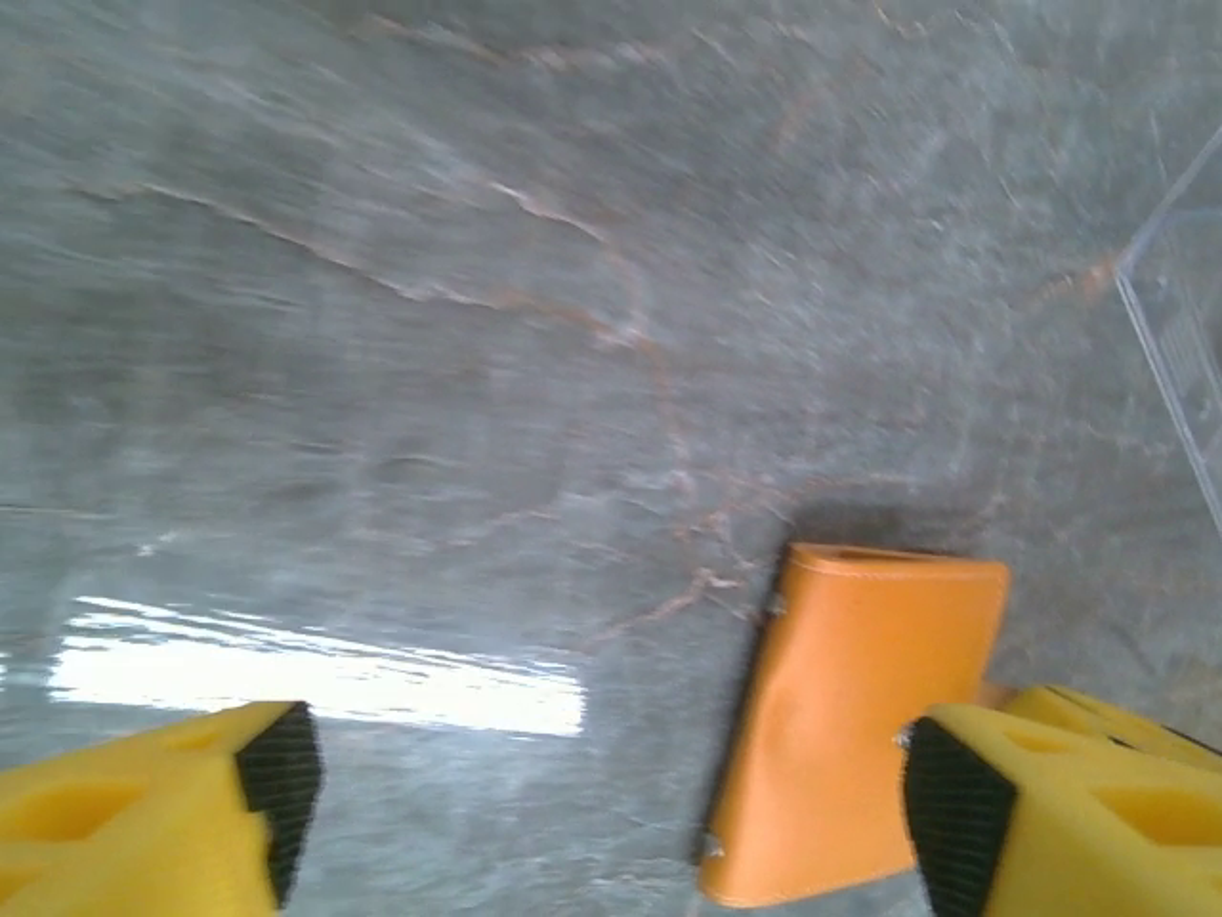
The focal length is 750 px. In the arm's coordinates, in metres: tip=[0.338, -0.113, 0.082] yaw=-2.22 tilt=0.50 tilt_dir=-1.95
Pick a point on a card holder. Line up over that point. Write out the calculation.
Card holder: pixel (850, 736)
Going straight down, the gripper lands at: (448, 532)
Error right in the picture ≈ 0.104 m
Error up in the picture ≈ -0.079 m
Picture right, in the arm's axes = (cos(yaw), sin(yaw)) = (cos(-2.22), sin(-2.22)) = (-0.605, -0.797)
Picture up, in the arm's axes = (-sin(yaw), cos(yaw)) = (0.797, -0.605)
Move = error right × picture right + error up × picture up = 0.104 × (-0.605, -0.797) + (-0.079) × (0.797, -0.605) = (-0.126, -0.035) m
Target = tip + move = (0.338, -0.113) + (-0.126, -0.035) = (0.212, -0.148) m
Distance to move = √((-0.126)² + (-0.035)²) = 0.131 m
Lined up before the move (within 0.02 m)? 0.131 ≥ 0.02, so no
